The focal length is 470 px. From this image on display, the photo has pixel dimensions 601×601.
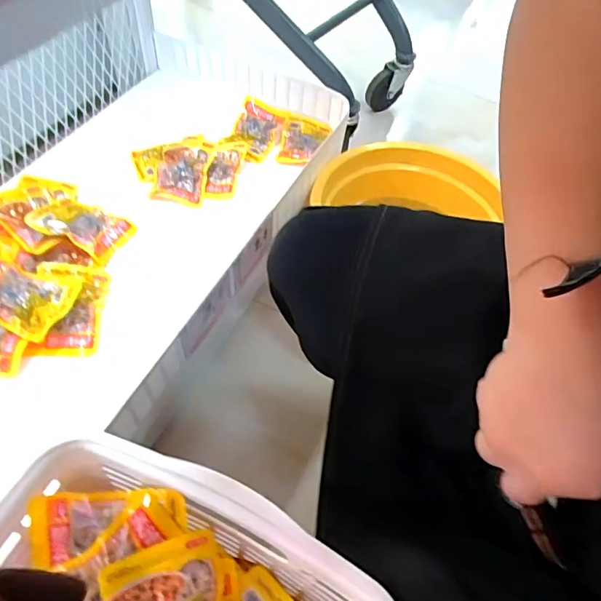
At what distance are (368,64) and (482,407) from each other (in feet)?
3.536

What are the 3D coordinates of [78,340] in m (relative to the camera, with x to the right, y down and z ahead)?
(-0.253, 0.046, 0.536)

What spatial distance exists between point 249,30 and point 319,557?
48.59 inches

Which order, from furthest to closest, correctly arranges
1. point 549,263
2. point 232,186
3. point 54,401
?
point 232,186 > point 54,401 > point 549,263

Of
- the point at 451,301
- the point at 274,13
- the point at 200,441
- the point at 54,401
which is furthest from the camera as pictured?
the point at 274,13

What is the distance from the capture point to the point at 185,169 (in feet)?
2.259

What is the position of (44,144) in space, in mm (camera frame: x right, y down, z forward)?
(-403, -246, 741)

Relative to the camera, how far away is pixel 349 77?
1.169m

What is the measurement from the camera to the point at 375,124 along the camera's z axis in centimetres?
103.3

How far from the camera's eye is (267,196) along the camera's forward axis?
2.370 ft

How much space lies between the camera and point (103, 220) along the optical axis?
0.628 m

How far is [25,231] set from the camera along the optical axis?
1.971 feet

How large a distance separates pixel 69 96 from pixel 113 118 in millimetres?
84

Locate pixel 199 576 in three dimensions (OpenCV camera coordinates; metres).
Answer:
(-0.074, 0.203, 0.346)

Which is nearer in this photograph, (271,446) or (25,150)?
(271,446)

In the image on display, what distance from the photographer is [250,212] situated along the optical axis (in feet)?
2.300

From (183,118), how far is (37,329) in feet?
1.720

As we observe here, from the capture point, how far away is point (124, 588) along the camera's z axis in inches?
13.27

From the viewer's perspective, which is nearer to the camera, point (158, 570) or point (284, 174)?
point (158, 570)

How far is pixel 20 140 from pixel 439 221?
627 mm

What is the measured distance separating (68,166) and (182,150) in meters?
0.187

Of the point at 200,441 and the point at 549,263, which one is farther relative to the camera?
the point at 200,441

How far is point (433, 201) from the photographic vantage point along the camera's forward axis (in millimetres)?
811
